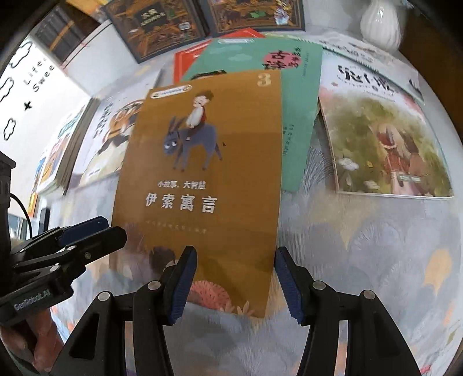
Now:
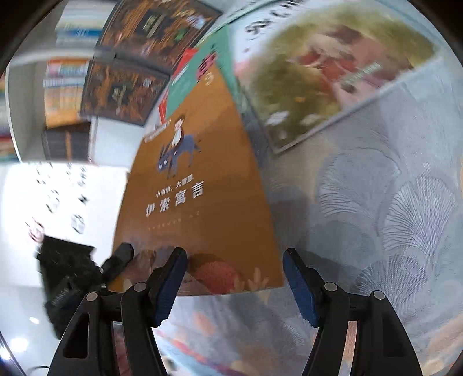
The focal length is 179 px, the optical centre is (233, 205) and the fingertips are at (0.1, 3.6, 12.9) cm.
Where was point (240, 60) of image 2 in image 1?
[326, 87]
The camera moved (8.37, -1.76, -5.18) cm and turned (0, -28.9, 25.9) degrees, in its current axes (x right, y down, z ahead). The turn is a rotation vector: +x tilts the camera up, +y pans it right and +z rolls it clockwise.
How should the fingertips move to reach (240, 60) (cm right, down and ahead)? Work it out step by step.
Same point in image 1: (326, 87)
Lens distortion: too large to triangulate
Depth ≈ 14.4 cm
Right of the camera ≈ 0.7 cm
Down from the camera ≈ -15.5 cm
From the fingertips = (right, down, depth) − fingertips = (0.7, -15.5, 14.4) − (0.1, 3.6, 12.9) = (0.6, -19.1, 1.5) cm
Would closing now pinch that exact spot? no
